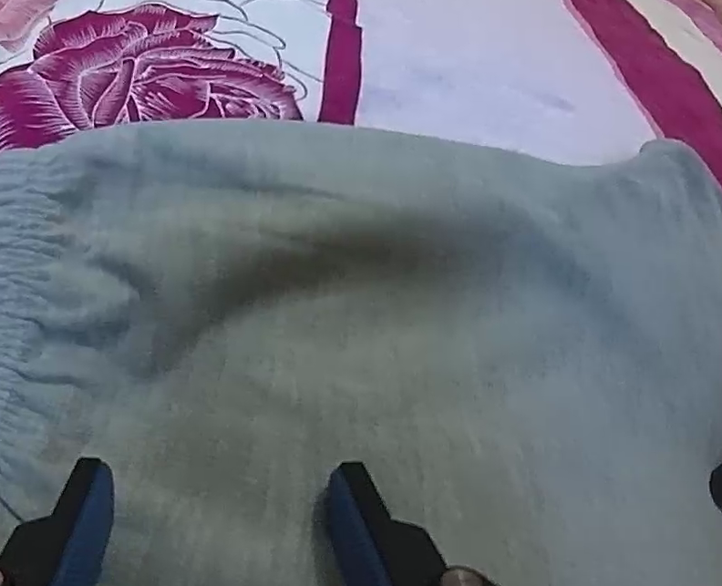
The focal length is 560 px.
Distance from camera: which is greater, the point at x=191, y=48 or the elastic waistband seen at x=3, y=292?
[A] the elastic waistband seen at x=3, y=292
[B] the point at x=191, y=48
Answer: B
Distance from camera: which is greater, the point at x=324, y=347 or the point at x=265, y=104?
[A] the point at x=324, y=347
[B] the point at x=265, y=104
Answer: B
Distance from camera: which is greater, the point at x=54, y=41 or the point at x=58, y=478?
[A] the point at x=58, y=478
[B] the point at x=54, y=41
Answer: B
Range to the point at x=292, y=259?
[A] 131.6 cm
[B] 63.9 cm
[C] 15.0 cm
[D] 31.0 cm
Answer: C
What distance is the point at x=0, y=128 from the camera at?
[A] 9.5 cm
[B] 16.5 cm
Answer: B
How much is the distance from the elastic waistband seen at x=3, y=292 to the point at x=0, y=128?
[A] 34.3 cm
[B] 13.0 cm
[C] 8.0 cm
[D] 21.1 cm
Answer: C
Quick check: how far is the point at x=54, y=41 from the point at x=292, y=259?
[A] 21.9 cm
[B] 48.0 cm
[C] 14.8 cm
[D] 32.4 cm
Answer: C
